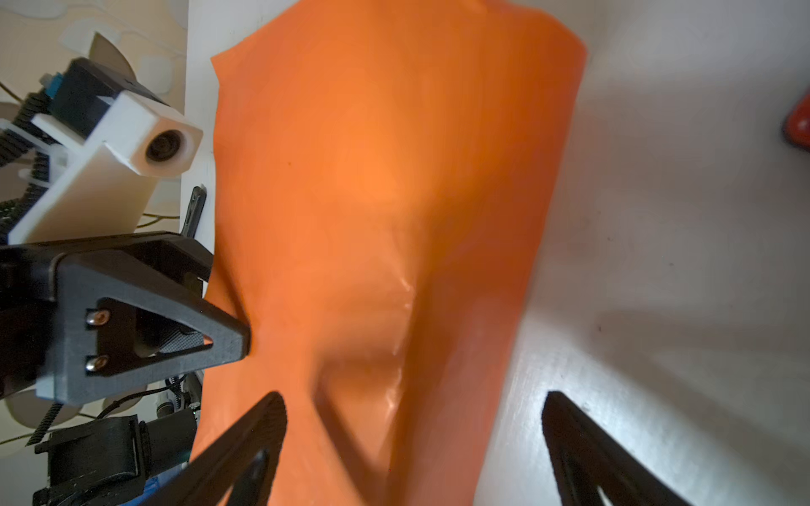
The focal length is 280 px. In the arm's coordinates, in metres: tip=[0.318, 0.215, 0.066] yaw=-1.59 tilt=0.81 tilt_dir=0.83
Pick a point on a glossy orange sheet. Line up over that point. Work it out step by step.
Glossy orange sheet: pixel (395, 109)
Spot straight below the gripper: (485, 356)
Error right in the image ≈ 0.015 m (measured parallel to the ground, though from here the point appears left of the landing spot)
Error up in the image ≈ 0.080 m
Image right, in the arm's axes = (cos(yaw), sin(yaw)) = (cos(-1.59), sin(-1.59)) = (-0.019, -1.000)
Image up, in the arm's axes = (-sin(yaw), cos(yaw)) = (1.000, -0.019)
Move = error right × image right + error up × image up = 0.015 × (-0.019, -1.000) + 0.080 × (1.000, -0.019) = (0.080, -0.017) m
Goal = tip + move = (0.318, 0.215) + (0.080, -0.017) = (0.398, 0.198) m
Distance to move = √(0.080² + (-0.017)²) = 0.082 m
Lined up before the move (within 0.02 m)? 0.082 ≥ 0.02, so no
